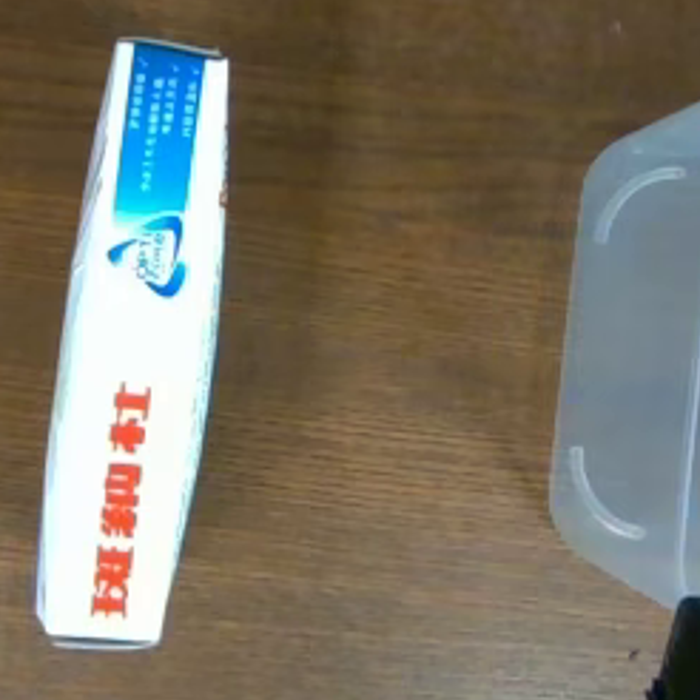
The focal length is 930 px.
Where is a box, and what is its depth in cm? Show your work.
Location: (140, 328)
Opposite edges: (100, 646), (175, 48)
Size in the image = √((175 − 100)² + (646 − 48)²) = 603 px
Actual size ≈ 12.2 cm
Distance = focal length × actual size / size in the image = 930 × 12.2 / 603 = 18.8 cm
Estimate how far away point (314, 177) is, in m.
0.24
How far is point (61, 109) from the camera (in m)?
0.23
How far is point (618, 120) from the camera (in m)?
0.25
